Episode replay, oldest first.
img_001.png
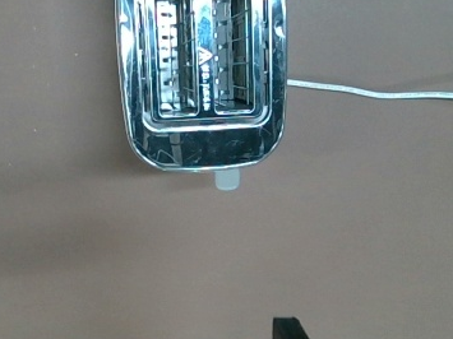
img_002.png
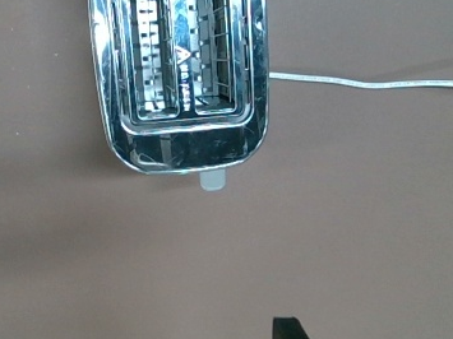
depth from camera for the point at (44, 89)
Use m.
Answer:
0.584 m
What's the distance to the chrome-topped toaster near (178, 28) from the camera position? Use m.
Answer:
0.426 m
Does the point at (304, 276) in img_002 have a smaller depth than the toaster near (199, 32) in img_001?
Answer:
no
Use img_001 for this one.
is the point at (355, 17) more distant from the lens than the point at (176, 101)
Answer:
yes
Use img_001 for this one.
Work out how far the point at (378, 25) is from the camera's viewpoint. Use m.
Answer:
0.657 m
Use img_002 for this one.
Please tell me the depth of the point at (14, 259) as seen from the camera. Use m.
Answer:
0.624 m
